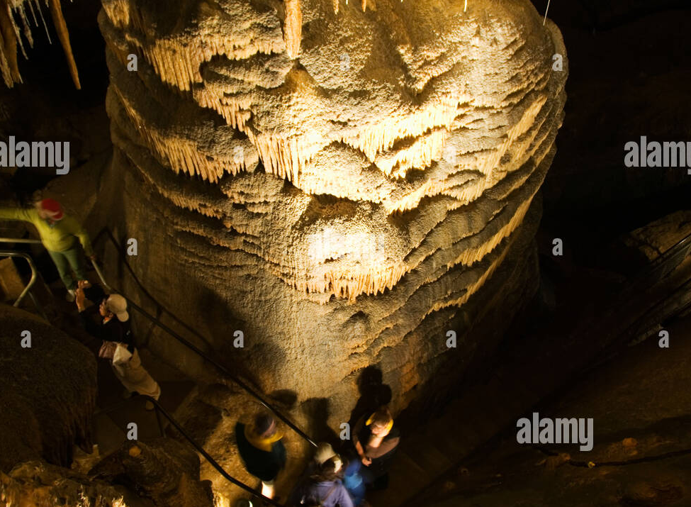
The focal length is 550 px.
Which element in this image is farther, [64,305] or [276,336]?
[64,305]

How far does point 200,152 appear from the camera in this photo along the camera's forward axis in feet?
15.3

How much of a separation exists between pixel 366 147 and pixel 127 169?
2508mm

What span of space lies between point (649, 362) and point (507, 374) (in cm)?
190

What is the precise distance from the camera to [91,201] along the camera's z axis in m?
7.07

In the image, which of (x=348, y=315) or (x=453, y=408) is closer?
(x=348, y=315)

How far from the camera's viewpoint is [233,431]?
5.13 metres

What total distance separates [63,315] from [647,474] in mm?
5627

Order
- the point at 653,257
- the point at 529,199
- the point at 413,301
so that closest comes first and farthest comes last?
1. the point at 413,301
2. the point at 529,199
3. the point at 653,257

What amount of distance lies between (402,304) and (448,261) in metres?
0.66

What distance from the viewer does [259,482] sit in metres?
5.01

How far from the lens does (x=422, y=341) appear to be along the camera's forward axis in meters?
5.63

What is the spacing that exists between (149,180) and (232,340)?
170 cm

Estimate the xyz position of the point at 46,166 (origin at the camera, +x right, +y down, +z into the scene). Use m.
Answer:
(-4.19, -1.22, 7.75)

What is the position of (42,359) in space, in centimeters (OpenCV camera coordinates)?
(-205, 72, 368)

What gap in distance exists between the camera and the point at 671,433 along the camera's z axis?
440cm

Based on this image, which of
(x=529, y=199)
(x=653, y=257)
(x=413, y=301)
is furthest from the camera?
(x=653, y=257)

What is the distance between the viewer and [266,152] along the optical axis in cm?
462

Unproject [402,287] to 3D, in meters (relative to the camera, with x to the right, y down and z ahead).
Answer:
(0.54, 0.33, 5.21)

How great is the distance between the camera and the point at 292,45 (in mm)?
4460

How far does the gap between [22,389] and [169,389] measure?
2145 millimetres

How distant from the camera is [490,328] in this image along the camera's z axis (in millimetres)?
6812
